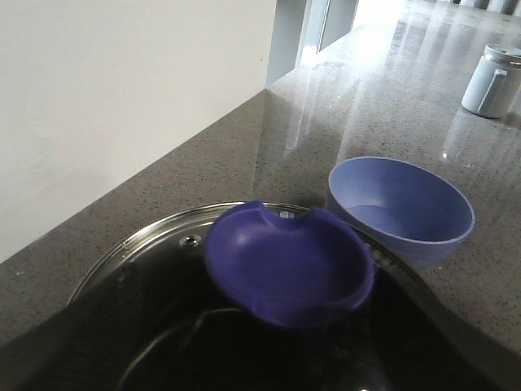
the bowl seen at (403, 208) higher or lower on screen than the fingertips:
higher
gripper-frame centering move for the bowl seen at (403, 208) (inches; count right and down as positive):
7.0, 5.3
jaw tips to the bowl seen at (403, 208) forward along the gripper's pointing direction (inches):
13.7
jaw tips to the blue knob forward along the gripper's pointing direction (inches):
1.4
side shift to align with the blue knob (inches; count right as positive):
0.5
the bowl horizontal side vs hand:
right
